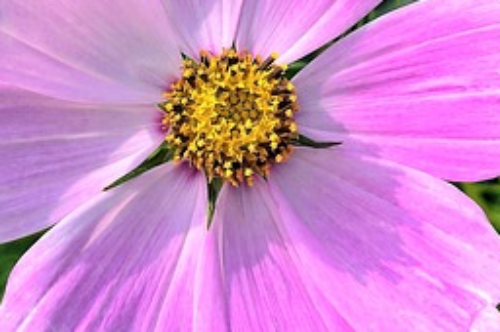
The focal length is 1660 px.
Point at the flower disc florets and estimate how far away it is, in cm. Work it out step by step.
Location: (231, 116)
Opposite edges: (163, 110), (293, 122)
Apparent span = sqrt((293 - 163)**2 + (122 - 110)**2) = 131 px
True span ~ 1.6 cm
Distance from the camera = focal length * true span / apparent span = 1660 * 1.6 / 131 = 20.3 cm
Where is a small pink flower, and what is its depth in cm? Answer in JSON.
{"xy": [239, 186], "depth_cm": 20.4}
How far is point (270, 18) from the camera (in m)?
0.201
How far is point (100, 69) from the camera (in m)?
0.195
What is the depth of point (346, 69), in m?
0.199
